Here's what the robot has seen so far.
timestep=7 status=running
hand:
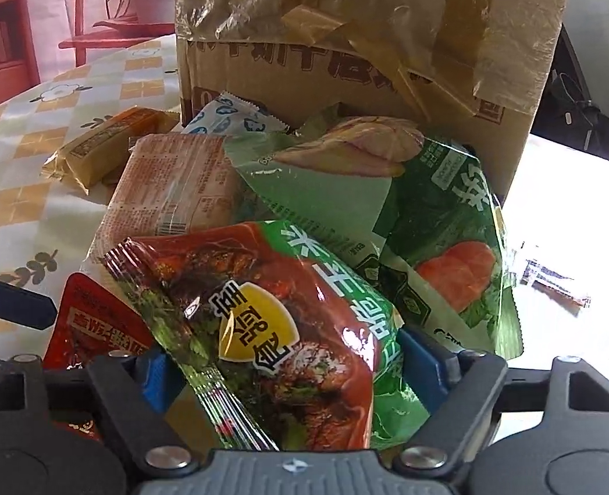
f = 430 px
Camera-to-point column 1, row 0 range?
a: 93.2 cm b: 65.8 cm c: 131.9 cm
b
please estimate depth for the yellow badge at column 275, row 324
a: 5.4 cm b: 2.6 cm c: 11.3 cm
c
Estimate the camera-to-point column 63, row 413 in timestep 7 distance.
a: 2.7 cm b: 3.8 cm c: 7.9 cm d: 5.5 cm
c
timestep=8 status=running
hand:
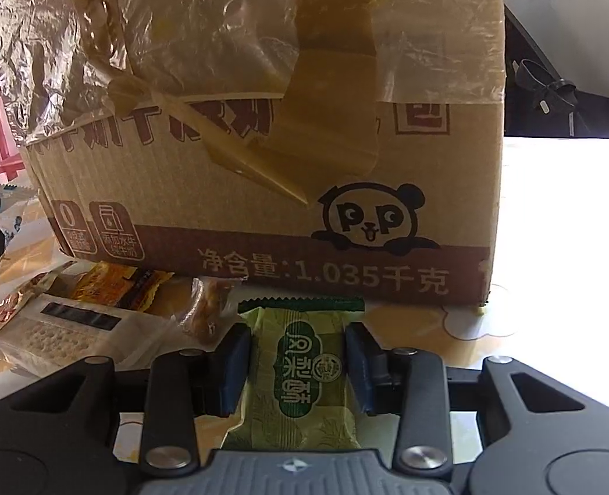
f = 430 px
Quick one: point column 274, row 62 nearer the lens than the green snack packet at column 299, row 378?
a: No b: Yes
a
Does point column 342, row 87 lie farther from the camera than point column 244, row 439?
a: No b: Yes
b
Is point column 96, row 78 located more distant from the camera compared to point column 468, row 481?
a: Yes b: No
a
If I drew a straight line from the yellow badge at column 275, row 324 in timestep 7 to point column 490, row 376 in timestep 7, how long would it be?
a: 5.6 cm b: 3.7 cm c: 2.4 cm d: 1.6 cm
a
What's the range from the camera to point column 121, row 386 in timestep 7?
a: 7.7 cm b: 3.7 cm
a
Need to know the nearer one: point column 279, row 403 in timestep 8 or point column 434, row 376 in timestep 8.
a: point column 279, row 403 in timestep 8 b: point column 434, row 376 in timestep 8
b
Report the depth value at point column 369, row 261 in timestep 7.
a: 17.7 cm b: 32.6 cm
a
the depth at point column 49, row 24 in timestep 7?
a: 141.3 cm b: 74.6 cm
b
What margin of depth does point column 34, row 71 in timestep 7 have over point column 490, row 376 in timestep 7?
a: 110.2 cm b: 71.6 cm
b
